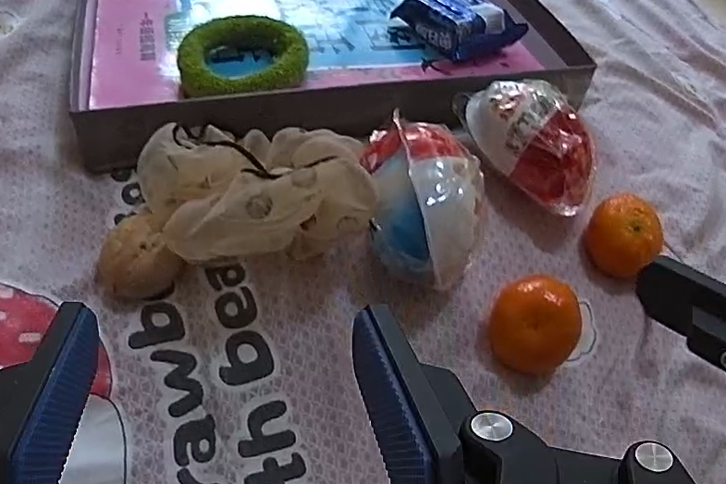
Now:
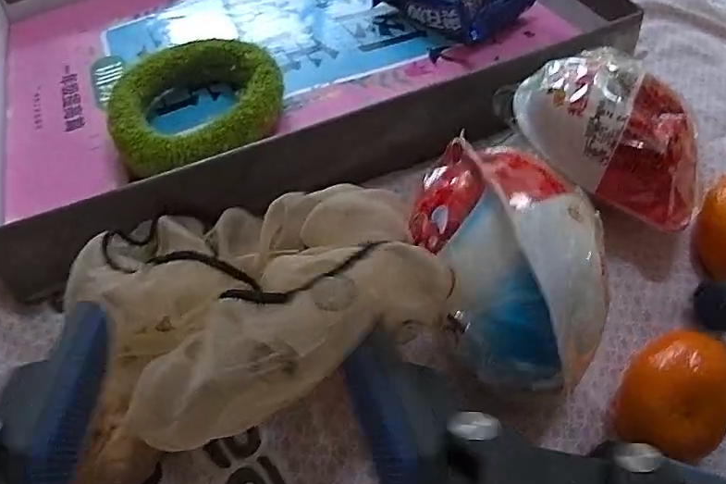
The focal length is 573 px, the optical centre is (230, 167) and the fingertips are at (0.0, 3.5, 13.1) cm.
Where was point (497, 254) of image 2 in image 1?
[398, 183]
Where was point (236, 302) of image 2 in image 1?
[249, 175]
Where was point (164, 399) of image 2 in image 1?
[188, 222]
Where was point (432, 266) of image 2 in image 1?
[365, 181]
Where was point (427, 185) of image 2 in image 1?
[372, 140]
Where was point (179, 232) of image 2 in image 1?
[221, 134]
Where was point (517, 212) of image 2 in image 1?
[416, 161]
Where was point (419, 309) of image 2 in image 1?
[353, 208]
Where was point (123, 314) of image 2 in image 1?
[177, 173]
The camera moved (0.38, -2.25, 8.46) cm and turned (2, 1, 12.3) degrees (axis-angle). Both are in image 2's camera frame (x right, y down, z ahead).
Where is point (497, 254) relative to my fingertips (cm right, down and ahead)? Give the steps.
In image 1: (398, 183)
Lens distortion: too large to triangulate
Estimated depth ≈ 11.4 cm
Right of the camera ≈ 5.8 cm
Down from the camera ≈ 1.9 cm
From the fingertips = (right, down, depth) − fingertips = (5.8, 1.9, 11.4) − (0.0, 3.5, 13.1) = (5.8, -1.6, -1.7) cm
Would the fingertips close on that exact spot? no
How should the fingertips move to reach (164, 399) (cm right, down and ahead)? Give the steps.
In image 1: (188, 222)
Lens distortion: too large to triangulate
Estimated depth ≈ 11.5 cm
Right of the camera ≈ -1.4 cm
Down from the camera ≈ 5.0 cm
From the fingertips = (right, down, depth) − fingertips = (-1.4, 5.0, 11.5) − (0.0, 3.5, 13.1) = (-1.4, 1.5, -1.6) cm
Would the fingertips close on that exact spot? maybe
